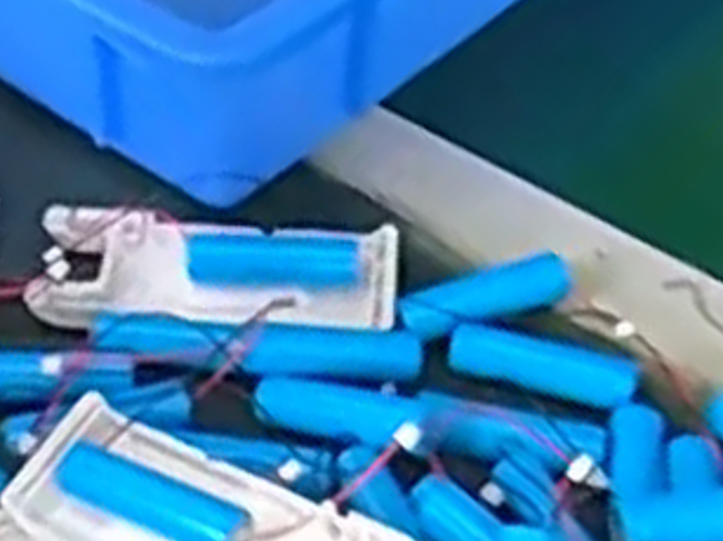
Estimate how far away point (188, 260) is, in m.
0.475
